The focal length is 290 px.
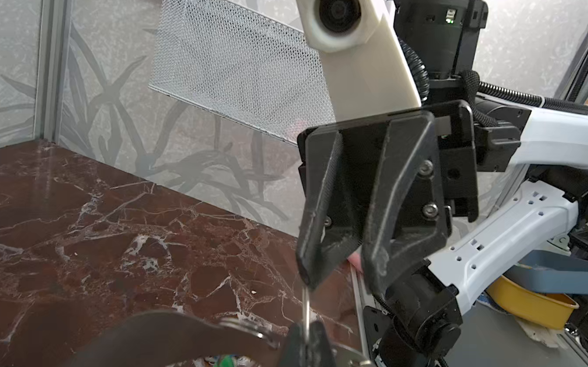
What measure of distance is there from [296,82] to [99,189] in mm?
421

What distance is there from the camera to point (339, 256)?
0.467 ft

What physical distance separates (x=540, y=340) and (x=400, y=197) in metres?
0.762

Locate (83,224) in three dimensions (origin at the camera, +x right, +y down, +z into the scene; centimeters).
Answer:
(-32.6, 5.9, 47.5)

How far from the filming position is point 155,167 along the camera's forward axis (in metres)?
0.714

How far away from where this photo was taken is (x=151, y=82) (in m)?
0.544

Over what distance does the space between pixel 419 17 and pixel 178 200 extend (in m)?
0.557

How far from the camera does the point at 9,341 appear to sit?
307mm

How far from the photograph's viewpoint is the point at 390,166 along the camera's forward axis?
0.418 feet

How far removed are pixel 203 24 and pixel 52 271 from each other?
0.442 meters

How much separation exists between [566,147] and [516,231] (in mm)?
112

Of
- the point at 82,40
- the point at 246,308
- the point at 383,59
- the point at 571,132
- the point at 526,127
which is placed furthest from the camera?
the point at 82,40

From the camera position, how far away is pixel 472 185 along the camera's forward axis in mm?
162

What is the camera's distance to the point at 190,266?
477 mm

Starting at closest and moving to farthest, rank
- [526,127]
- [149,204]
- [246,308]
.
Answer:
1. [526,127]
2. [246,308]
3. [149,204]

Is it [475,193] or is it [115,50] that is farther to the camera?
[115,50]

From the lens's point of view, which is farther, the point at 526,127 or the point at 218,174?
the point at 218,174

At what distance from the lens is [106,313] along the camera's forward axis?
14.43 inches

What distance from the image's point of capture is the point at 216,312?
419 millimetres

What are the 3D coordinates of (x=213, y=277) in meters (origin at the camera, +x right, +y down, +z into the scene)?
(-0.125, 0.136, 0.474)

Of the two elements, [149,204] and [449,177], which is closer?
[449,177]

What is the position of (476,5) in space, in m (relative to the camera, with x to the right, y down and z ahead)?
(0.128, -0.118, 0.197)

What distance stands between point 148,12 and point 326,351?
2.348 ft
